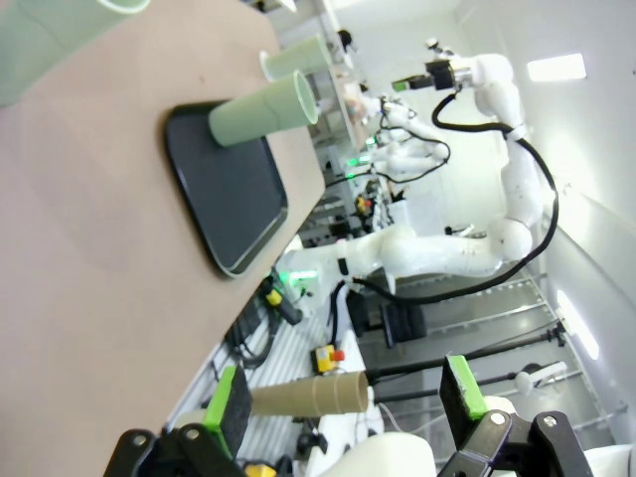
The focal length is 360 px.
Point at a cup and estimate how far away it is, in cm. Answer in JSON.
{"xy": [281, 106], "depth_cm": 50.0}
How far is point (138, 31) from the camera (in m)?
0.40
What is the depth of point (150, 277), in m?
0.37
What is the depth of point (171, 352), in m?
0.37
